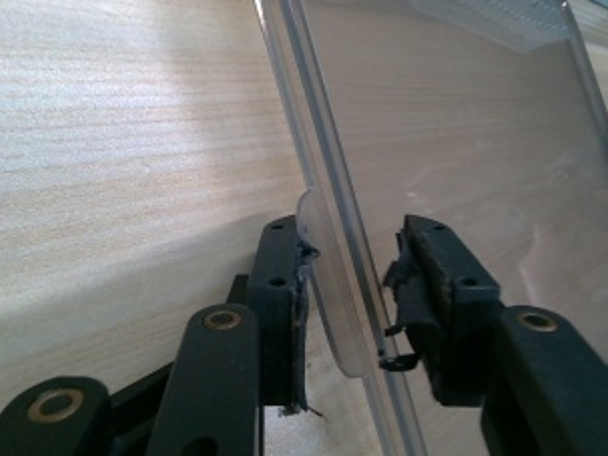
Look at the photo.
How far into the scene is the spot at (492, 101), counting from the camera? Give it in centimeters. Estimated at 21.1cm.
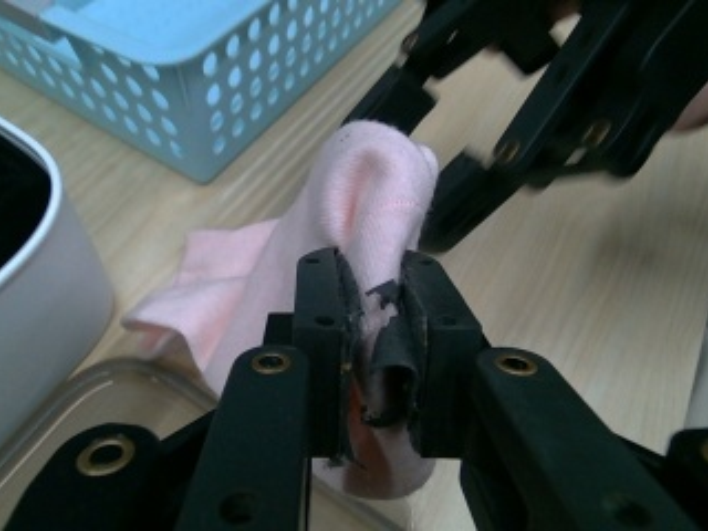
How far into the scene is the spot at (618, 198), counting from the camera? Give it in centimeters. Estimated at 27.5cm.
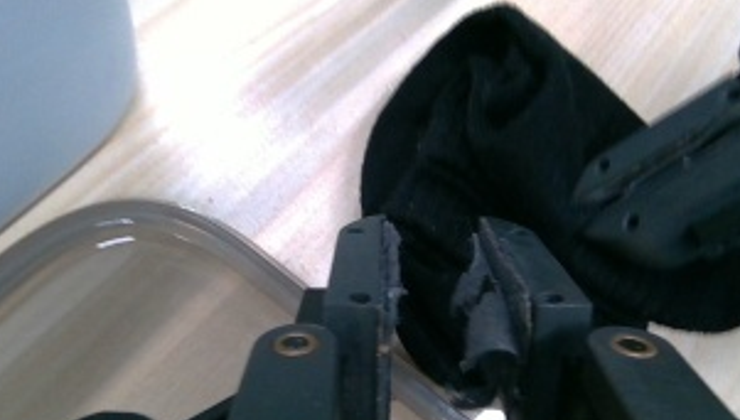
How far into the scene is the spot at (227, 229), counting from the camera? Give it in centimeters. Estimated at 13.5cm.
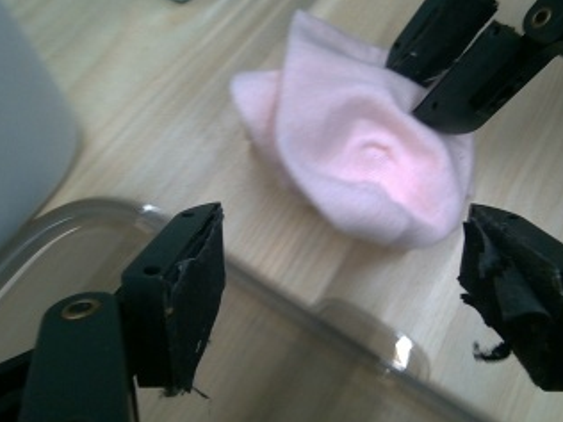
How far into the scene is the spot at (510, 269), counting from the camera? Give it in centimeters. Estimated at 7.3cm.
